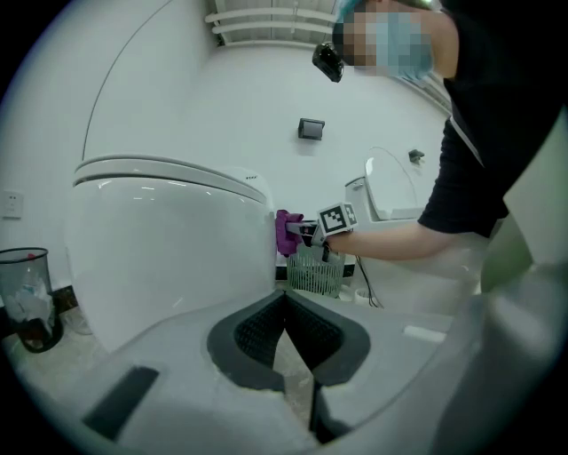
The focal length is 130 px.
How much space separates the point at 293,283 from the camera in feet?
2.059

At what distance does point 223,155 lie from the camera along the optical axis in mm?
846

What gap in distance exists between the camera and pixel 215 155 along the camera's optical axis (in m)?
0.843

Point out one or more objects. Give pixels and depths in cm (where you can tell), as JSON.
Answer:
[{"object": "toilet", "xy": [169, 240]}, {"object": "cloth", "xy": [286, 235], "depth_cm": 41.3}]

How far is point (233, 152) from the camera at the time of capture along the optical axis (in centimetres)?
85.0

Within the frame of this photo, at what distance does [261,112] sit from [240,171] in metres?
0.717

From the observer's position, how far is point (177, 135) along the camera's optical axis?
0.816 m

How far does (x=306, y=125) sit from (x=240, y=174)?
61.8cm

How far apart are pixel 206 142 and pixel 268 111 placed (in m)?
0.534

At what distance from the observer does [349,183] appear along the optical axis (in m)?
0.662

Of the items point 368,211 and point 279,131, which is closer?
point 368,211

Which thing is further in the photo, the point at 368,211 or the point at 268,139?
the point at 268,139

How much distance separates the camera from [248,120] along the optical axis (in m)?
0.851

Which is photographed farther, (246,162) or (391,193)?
(246,162)

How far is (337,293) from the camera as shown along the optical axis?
2.038 ft

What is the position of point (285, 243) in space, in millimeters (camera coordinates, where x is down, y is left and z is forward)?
(60, -5, 421)

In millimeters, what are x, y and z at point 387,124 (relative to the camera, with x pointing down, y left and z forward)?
(-963, -994, 912)

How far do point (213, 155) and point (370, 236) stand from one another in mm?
1047
